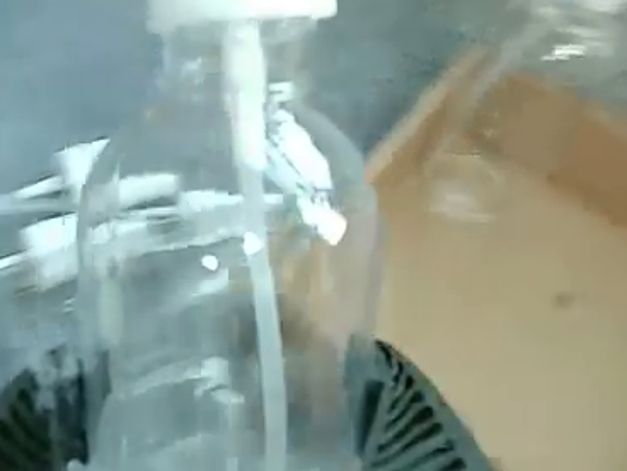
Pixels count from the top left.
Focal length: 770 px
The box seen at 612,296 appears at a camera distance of 31 cm.
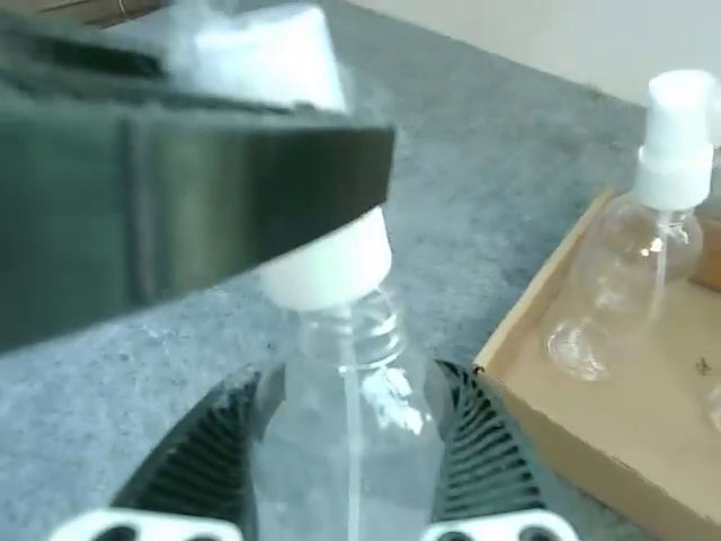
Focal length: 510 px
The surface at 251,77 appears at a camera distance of 8 cm.
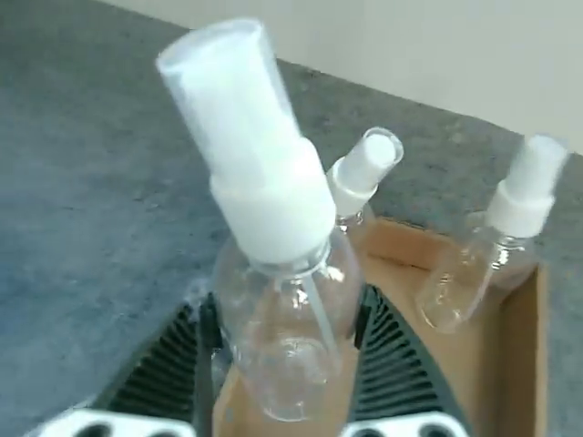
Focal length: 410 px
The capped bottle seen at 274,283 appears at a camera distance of 10 cm.
